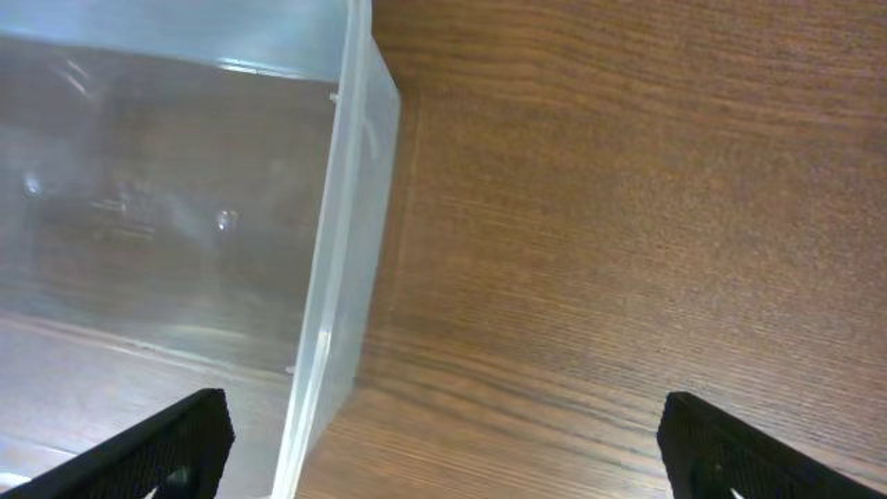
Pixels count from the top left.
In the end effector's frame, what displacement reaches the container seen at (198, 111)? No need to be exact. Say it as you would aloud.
Left by thirteen centimetres / up by four centimetres / forward by eighteen centimetres
